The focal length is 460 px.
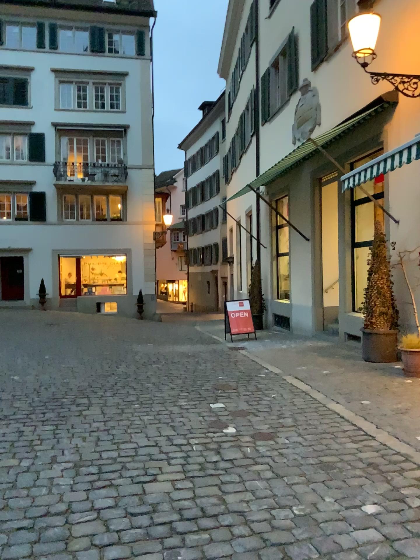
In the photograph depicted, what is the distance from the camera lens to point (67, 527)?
8.08ft

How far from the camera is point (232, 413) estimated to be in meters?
4.57

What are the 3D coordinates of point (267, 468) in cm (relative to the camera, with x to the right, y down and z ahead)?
(40, 136, 324)

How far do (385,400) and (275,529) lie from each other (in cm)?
281

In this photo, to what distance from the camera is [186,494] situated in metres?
2.85

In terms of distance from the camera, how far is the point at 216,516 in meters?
2.60

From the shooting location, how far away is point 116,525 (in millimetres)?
2492

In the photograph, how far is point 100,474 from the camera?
122 inches

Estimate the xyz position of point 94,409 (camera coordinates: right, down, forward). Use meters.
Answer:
(-1.15, 1.35, 4.62)

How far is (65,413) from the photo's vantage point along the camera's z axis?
4.47m

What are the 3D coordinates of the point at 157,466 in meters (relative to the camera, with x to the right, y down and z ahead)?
(-0.36, 1.35, 3.27)

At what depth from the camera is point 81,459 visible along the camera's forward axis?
11.0 feet

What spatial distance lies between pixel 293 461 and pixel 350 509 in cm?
72

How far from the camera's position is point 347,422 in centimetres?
423
